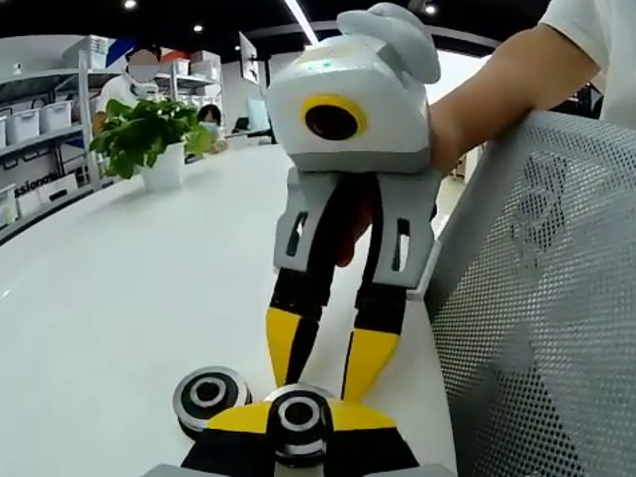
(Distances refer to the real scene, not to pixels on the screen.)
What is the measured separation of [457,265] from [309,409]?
182mm

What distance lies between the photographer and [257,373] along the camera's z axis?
0.158m

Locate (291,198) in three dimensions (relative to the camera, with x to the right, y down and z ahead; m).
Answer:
(-0.015, -0.024, 0.167)

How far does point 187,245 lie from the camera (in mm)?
343

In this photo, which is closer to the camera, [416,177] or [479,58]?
[416,177]

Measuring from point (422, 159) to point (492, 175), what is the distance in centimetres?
13.3

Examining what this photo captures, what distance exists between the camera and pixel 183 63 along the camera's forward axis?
312.4 centimetres

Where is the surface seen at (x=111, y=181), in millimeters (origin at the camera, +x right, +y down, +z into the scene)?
(-1903, -604, 2098)

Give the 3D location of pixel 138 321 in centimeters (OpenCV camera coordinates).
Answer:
(-15.5, 6.7, 20.1)

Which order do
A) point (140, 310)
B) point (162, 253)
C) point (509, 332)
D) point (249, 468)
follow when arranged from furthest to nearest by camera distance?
1. point (162, 253)
2. point (140, 310)
3. point (509, 332)
4. point (249, 468)

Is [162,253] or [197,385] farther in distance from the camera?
[162,253]

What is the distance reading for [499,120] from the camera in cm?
19.0

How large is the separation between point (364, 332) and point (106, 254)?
1.309ft

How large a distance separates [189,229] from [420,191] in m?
0.362

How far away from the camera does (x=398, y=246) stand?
13.9 centimetres

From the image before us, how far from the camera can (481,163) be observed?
0.227 metres

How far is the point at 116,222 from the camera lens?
0.483 meters

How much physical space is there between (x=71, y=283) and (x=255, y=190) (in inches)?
16.32

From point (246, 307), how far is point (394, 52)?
204 millimetres

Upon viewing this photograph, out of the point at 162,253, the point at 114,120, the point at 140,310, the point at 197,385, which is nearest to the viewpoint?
the point at 197,385

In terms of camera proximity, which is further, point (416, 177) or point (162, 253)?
point (162, 253)

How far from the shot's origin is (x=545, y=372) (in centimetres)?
10.7

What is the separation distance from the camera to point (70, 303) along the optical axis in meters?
0.220
